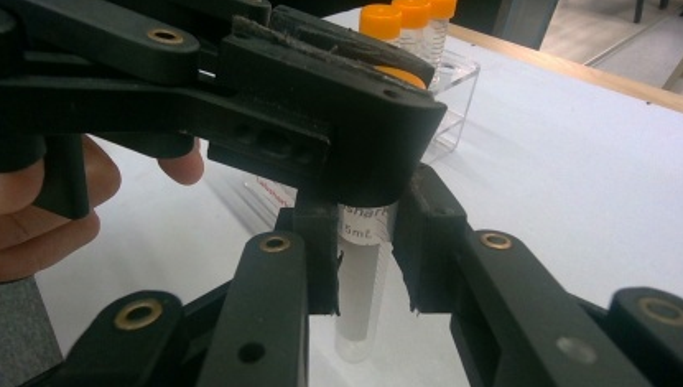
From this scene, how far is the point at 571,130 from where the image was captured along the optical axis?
0.32m

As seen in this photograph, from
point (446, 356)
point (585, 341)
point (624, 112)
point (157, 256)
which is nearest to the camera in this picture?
point (585, 341)

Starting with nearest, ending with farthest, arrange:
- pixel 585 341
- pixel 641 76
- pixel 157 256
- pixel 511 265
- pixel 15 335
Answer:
pixel 585 341 → pixel 511 265 → pixel 157 256 → pixel 15 335 → pixel 641 76

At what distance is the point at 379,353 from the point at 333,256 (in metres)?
0.11

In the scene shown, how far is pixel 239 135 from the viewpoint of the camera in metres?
0.05

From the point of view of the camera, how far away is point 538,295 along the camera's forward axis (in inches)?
2.50

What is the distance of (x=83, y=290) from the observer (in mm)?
198

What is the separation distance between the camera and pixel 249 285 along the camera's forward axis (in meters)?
0.07

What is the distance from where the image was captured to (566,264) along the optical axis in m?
0.22

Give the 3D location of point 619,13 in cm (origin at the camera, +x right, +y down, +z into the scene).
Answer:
(217.4, -140.4, 279.2)

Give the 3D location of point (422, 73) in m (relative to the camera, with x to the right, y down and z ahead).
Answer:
(0.017, -0.025, 0.075)

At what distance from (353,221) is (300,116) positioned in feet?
0.15

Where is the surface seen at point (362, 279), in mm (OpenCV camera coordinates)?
(7, 27, 113)

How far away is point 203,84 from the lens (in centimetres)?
5.3

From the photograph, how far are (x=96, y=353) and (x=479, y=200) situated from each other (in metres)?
0.24

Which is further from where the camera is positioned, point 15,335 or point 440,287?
point 15,335

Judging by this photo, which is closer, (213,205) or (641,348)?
(641,348)

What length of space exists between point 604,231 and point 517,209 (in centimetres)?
5.5

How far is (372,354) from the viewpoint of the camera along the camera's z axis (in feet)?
0.57

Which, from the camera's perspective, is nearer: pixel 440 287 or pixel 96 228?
pixel 440 287

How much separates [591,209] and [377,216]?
0.23 meters

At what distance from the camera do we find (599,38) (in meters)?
2.39
